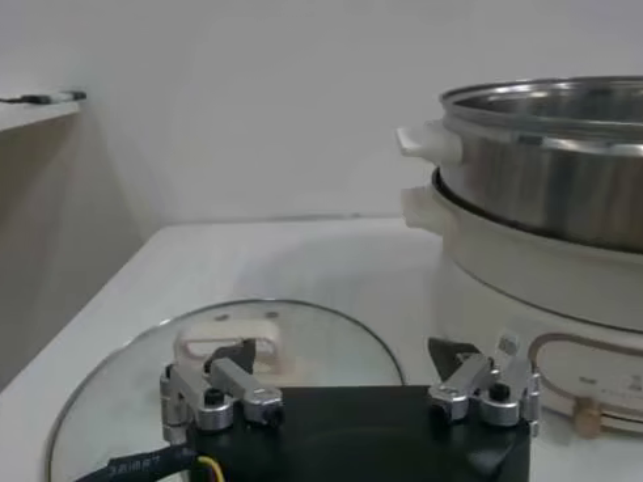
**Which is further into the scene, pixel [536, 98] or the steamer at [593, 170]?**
Between the steamer at [593, 170] and pixel [536, 98], the one that lies farther from the camera is pixel [536, 98].

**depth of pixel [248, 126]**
From the viewpoint of this photo, pixel [248, 126] is 658 millimetres away.

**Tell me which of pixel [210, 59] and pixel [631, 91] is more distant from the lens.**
Of pixel [210, 59] and pixel [631, 91], the camera is farther from pixel [210, 59].

